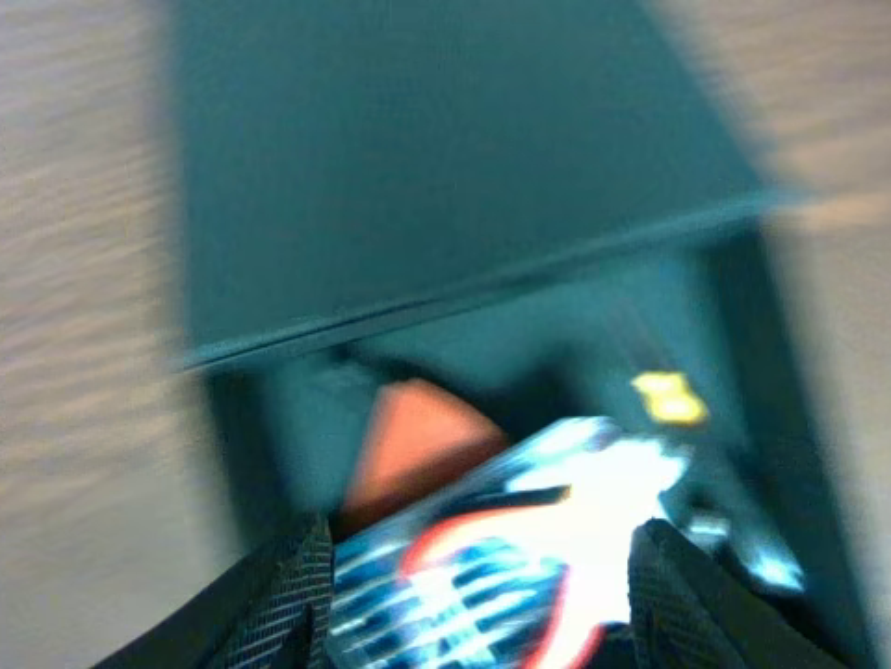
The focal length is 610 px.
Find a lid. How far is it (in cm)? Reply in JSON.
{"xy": [446, 145], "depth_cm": 20.6}
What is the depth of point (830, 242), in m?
0.282
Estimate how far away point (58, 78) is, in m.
0.255
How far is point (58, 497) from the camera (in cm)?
25.3
